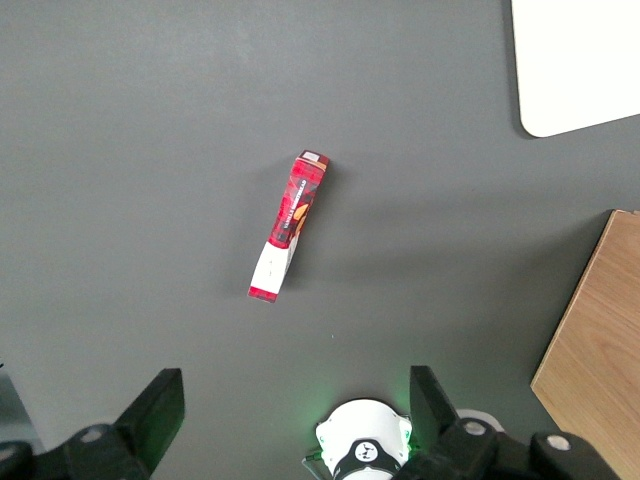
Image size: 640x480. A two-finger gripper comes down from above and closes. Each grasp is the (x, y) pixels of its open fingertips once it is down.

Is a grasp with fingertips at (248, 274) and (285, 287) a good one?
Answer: No

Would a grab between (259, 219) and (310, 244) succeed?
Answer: Yes

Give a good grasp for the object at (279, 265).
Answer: [[268, 219], [306, 233]]

